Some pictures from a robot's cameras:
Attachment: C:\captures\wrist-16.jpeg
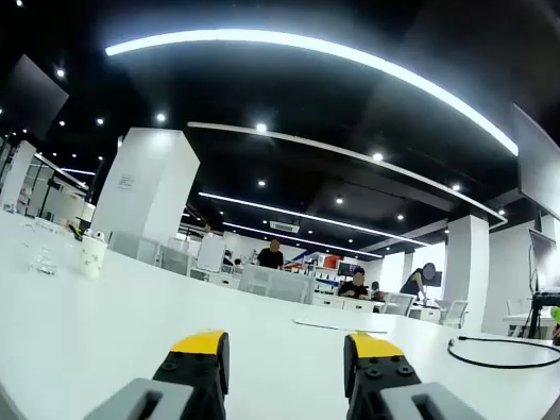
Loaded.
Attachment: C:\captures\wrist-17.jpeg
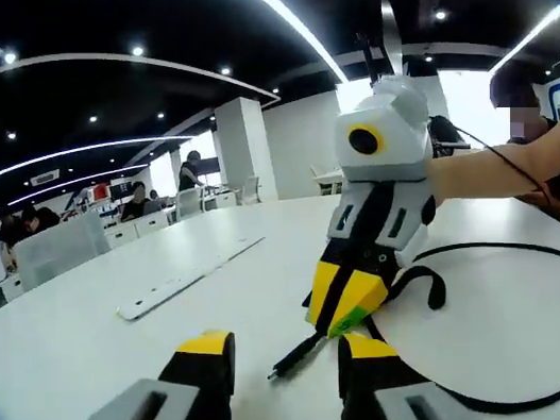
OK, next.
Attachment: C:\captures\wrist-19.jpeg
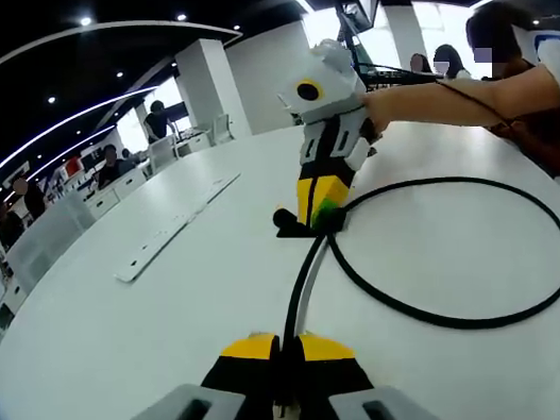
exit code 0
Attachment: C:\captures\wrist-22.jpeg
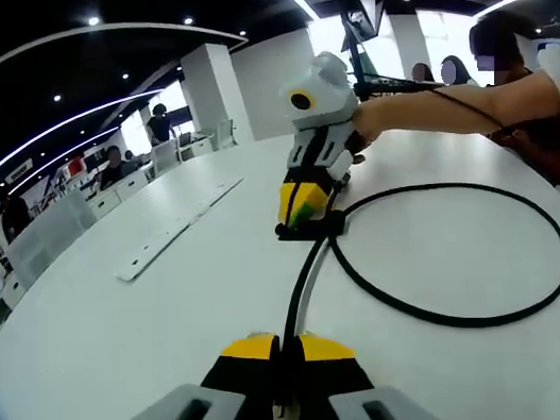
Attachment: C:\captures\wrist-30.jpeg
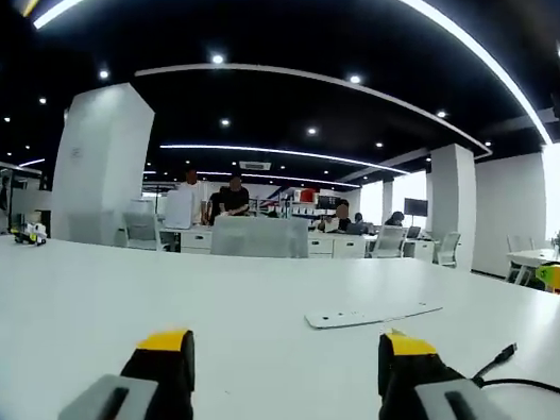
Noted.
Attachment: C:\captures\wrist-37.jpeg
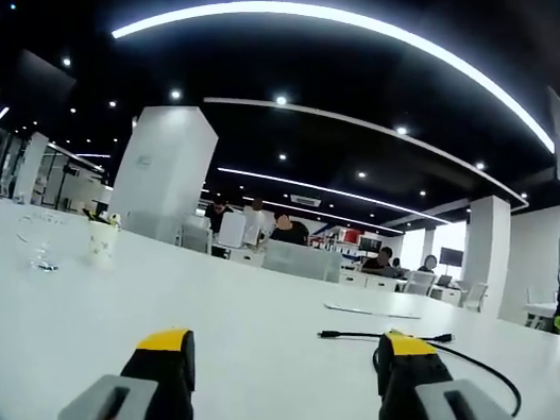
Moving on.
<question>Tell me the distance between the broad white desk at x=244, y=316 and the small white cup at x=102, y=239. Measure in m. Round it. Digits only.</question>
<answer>0.3</answer>
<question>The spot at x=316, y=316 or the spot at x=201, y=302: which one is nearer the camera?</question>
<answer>spot at x=201, y=302</answer>
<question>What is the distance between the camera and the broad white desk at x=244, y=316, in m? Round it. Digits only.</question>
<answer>0.3</answer>
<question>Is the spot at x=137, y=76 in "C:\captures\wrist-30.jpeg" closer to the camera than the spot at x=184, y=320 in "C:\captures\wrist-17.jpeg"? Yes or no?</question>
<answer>no</answer>
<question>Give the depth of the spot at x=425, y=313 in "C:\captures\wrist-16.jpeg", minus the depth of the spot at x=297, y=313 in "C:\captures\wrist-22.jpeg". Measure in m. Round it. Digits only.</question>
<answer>2.2</answer>
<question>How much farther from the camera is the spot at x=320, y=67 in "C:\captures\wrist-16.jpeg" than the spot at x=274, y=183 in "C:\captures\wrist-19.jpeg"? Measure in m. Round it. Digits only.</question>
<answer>1.7</answer>
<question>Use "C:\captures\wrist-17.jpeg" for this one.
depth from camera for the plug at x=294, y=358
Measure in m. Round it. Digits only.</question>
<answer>0.1</answer>
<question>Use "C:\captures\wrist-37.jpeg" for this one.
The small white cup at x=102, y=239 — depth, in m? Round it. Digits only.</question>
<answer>0.3</answer>
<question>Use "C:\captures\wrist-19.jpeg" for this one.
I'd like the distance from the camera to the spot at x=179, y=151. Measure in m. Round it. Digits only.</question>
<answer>2.7</answer>
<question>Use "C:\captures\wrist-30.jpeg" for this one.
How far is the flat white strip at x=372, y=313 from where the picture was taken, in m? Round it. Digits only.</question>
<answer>0.4</answer>
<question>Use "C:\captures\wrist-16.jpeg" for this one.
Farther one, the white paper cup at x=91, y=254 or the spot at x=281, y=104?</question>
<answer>spot at x=281, y=104</answer>
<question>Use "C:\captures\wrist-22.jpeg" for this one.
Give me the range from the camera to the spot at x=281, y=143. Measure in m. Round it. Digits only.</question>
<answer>0.7</answer>
